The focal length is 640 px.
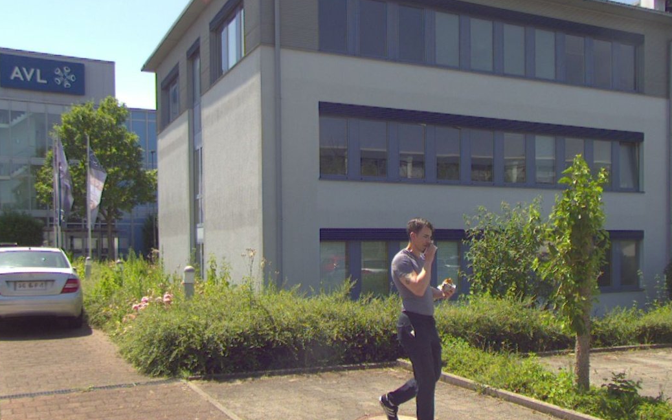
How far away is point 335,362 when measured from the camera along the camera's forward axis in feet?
26.2

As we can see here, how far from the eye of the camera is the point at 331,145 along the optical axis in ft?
56.8

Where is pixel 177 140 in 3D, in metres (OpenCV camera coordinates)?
(-6.13, -2.54, 24.63)

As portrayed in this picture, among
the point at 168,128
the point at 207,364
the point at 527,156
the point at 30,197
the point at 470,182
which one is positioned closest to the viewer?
the point at 207,364

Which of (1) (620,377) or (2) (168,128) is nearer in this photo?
(1) (620,377)

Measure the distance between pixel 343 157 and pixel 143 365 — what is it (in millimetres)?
10916

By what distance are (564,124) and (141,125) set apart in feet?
119

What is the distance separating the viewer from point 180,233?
24.2m

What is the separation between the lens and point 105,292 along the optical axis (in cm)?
1098

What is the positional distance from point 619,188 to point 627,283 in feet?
10.2

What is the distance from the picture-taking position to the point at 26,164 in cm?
4492

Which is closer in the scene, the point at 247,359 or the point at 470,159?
the point at 247,359

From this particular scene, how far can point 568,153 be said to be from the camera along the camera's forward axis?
78.6 feet

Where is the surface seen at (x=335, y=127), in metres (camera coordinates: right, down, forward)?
(-0.02, -2.10, 17.42)

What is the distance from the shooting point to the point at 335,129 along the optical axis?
1742 cm

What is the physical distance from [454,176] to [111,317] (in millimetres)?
11423

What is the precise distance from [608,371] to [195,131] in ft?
57.4

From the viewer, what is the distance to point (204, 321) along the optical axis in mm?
7490

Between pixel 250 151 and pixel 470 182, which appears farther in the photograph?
pixel 470 182

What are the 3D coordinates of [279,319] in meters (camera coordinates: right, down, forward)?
(-0.70, 1.31, 7.86)

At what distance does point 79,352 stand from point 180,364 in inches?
82.7

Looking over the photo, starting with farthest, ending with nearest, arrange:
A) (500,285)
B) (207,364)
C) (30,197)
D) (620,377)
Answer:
(30,197), (500,285), (620,377), (207,364)

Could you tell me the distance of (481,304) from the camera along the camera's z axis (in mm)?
9820
